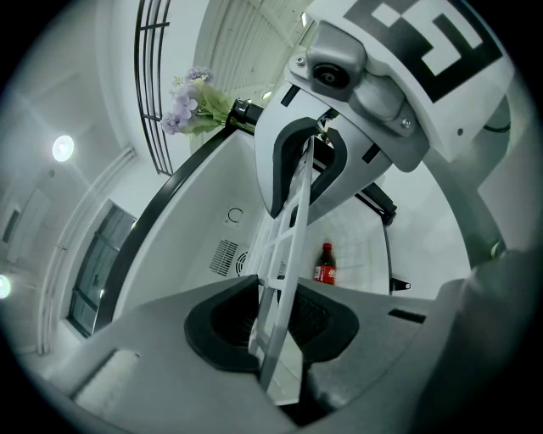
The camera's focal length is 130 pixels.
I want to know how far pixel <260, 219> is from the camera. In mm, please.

about 389 millimeters

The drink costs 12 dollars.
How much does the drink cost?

The drink costs 12 dollars.

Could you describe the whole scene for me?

Two grey and white grippers hold a white slatted piece in front of an open, white-lined compartment with a dark edge. A dark bottle with a red cap and red label is inside, and purple flowers with green leaves are visible near the top. The room around it has pale walls and bright lights, all curved by the fisheye lens.

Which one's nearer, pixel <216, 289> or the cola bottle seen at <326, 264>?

pixel <216, 289>

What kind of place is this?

An indoor room with bright ceiling lights

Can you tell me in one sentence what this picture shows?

A wide-angle wrist camera view shows robot grippers holding a white rack-like piece in front of an open white compartment with a red-labelled bottle inside.

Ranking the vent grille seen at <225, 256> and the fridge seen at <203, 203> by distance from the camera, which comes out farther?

the vent grille

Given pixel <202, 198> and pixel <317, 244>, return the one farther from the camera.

pixel <317, 244>

